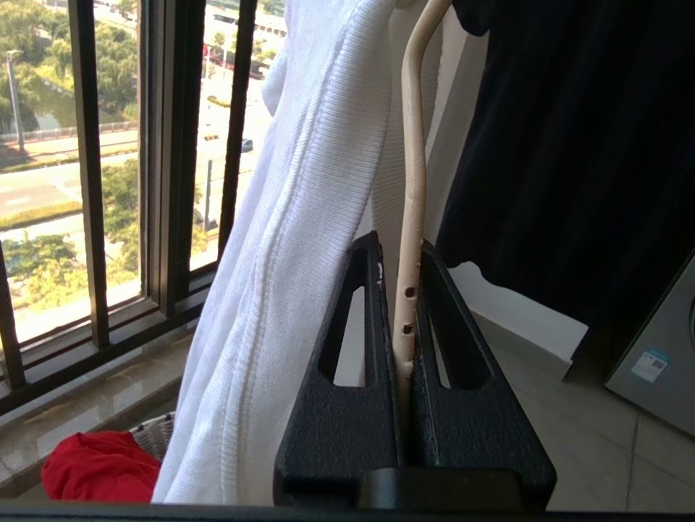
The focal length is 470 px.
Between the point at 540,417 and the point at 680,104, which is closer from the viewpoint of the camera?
the point at 680,104

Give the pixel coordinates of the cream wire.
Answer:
(410, 239)

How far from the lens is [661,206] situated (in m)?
0.68

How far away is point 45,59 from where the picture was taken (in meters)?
0.52

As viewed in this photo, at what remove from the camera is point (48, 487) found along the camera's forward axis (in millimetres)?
532

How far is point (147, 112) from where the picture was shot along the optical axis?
673 mm

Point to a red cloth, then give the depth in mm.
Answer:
[95, 465], 535 mm

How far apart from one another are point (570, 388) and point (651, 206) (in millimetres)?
949

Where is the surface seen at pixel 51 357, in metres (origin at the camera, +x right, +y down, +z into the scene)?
(-0.449, 0.145, 0.707)

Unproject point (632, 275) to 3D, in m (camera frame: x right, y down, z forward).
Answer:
(0.441, 0.022, 0.723)

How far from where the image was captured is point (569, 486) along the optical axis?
3.739 feet

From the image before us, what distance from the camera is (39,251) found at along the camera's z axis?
0.62m

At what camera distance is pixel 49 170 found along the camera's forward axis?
0.58 m

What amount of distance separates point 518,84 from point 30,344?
80.7 cm

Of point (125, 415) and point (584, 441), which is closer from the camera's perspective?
point (125, 415)

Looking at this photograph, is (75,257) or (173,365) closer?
(75,257)

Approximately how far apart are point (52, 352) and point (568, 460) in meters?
1.21

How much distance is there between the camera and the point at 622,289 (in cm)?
73.5

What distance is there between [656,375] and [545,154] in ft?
3.24
